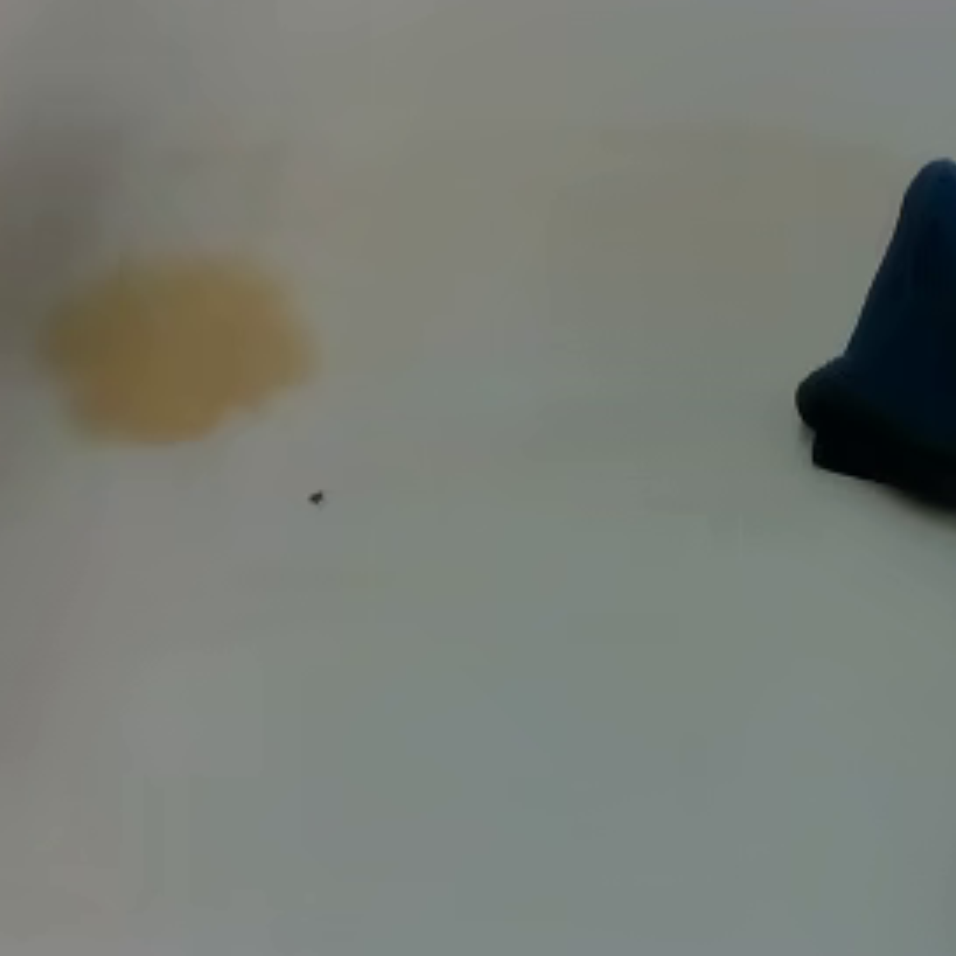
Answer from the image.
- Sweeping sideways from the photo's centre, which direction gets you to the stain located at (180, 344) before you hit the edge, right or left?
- Left
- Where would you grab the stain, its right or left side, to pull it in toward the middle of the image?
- Right
